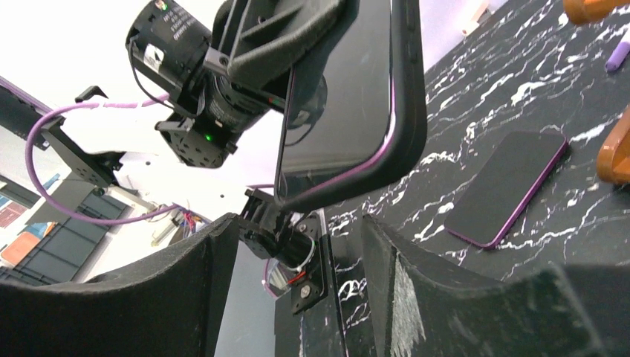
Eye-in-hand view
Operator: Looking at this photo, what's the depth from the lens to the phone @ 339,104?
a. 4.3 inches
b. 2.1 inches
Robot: a
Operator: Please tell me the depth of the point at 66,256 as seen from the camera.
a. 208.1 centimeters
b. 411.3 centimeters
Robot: a
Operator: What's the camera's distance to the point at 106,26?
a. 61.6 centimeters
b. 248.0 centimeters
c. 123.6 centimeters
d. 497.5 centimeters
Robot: a
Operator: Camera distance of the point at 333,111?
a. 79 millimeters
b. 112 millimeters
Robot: b
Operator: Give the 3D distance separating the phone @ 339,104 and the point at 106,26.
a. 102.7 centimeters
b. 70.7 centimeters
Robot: b
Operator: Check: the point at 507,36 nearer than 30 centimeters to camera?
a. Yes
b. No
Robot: b
